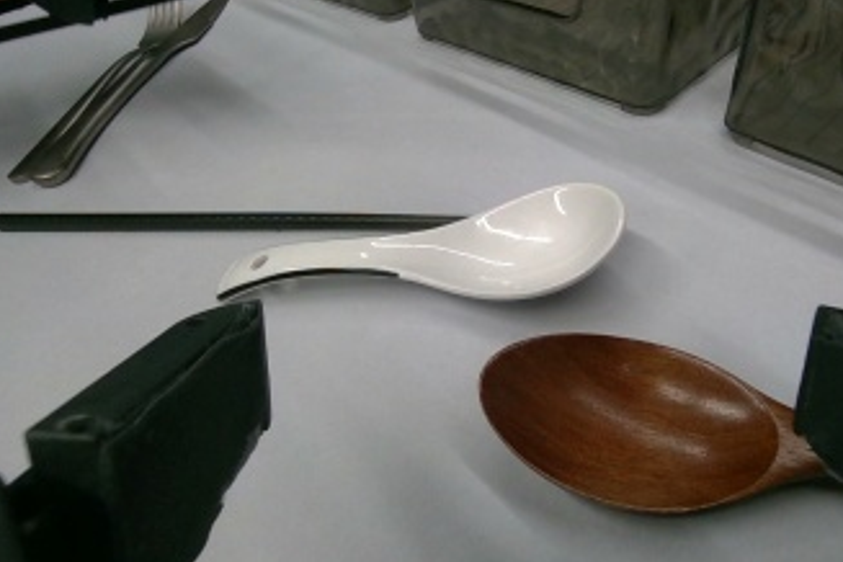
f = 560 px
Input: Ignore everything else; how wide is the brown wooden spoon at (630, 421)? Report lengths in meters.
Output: Around 0.039 meters across.
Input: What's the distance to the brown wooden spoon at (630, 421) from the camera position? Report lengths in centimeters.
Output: About 12.6 centimeters from the camera.
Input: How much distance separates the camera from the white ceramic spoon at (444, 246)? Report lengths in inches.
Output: About 6.8 inches.
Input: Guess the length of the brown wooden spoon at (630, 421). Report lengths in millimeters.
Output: It's about 73 millimeters long.
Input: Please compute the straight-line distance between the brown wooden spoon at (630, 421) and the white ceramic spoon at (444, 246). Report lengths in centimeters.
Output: I get 7.7 centimeters.
